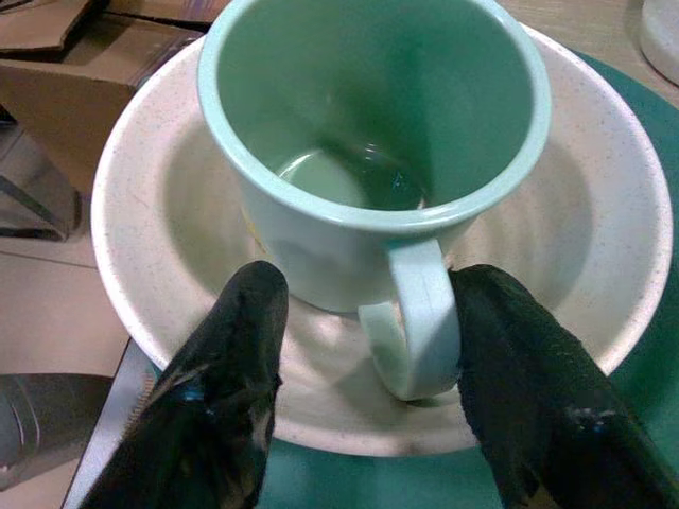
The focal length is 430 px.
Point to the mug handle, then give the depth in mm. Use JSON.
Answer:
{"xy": [417, 318], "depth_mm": 85}

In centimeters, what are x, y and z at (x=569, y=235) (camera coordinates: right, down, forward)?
(7.2, -0.4, 13.2)

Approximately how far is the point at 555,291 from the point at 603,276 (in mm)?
14

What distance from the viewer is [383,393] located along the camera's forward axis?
11.3 cm

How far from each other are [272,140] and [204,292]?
0.059m

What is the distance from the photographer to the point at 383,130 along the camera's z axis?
16.3 centimetres

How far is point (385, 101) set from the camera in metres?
0.151

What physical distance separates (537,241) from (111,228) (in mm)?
130

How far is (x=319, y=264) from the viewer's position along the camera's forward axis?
0.114m

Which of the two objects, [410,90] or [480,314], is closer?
[480,314]

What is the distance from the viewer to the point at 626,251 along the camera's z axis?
115mm

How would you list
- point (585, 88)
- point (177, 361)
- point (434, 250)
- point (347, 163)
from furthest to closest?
1. point (347, 163)
2. point (585, 88)
3. point (434, 250)
4. point (177, 361)

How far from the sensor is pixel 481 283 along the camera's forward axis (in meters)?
0.083

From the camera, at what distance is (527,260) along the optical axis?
0.141 m

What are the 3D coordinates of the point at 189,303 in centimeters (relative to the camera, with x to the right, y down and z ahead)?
(-4.2, 1.5, 12.2)

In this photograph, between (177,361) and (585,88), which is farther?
(585,88)

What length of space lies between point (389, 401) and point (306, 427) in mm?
24

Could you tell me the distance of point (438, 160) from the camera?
0.505ft
